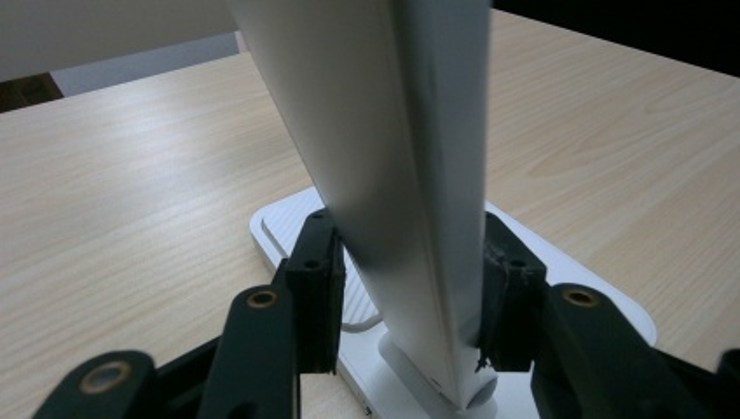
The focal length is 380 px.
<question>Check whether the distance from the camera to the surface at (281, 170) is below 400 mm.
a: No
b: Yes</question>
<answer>b</answer>
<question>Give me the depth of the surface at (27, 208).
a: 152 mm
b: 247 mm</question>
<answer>b</answer>
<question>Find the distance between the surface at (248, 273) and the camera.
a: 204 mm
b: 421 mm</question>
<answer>a</answer>
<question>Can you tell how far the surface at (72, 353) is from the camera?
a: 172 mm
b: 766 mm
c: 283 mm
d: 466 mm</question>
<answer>a</answer>
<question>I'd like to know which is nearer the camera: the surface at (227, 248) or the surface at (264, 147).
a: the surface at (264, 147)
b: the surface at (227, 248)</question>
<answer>b</answer>
